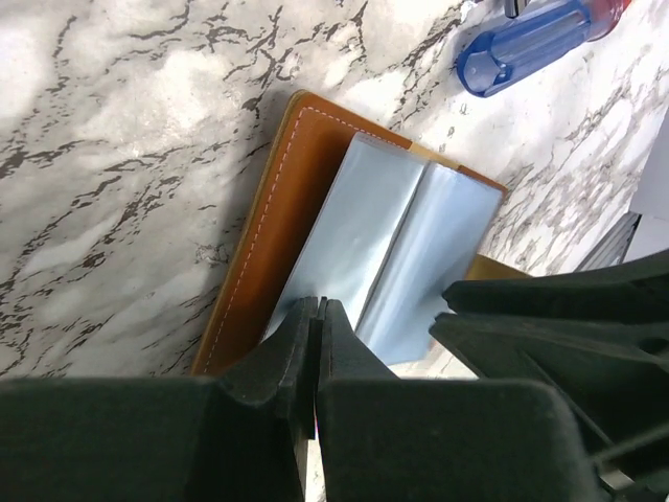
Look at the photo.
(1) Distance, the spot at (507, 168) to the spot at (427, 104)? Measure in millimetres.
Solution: 94 mm.
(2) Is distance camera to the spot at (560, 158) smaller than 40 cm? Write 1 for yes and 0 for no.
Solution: 1
